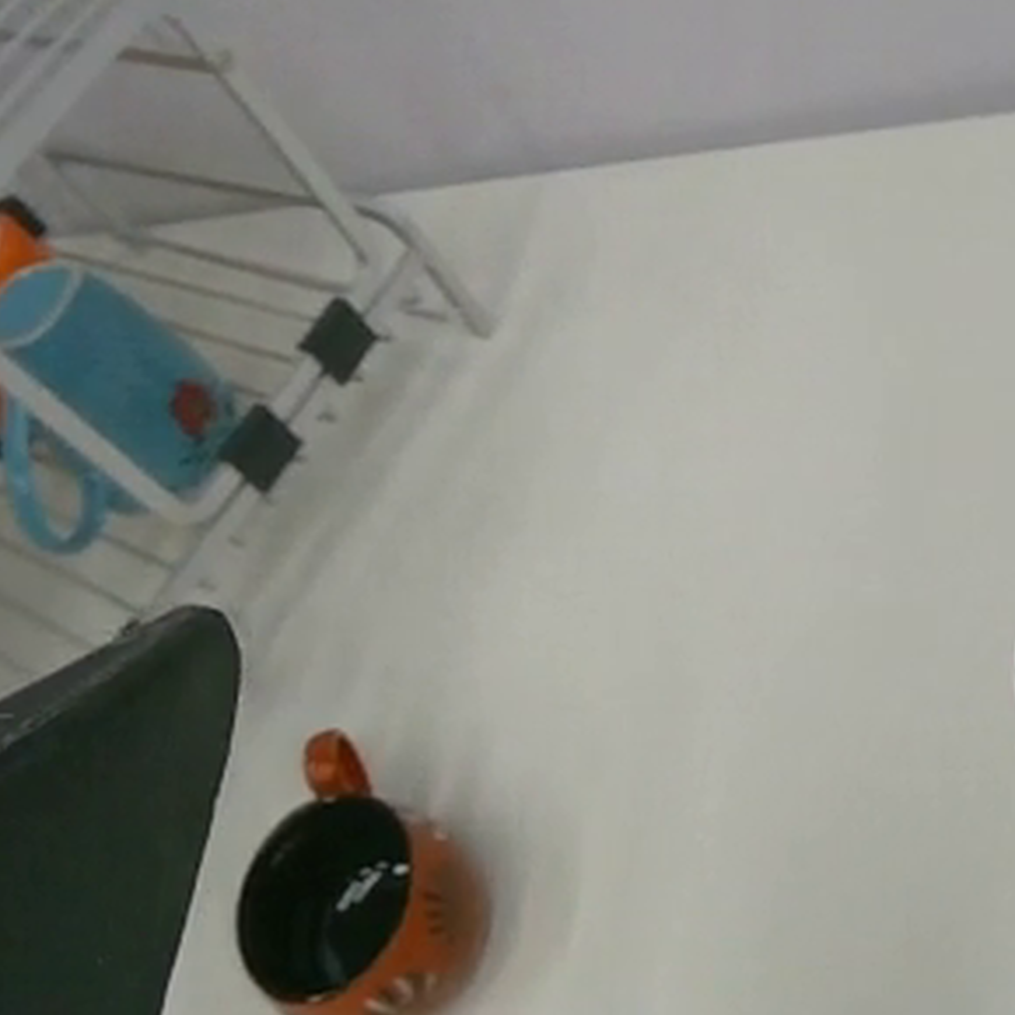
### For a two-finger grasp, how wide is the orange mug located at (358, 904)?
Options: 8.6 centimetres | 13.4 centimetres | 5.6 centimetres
8.6 centimetres

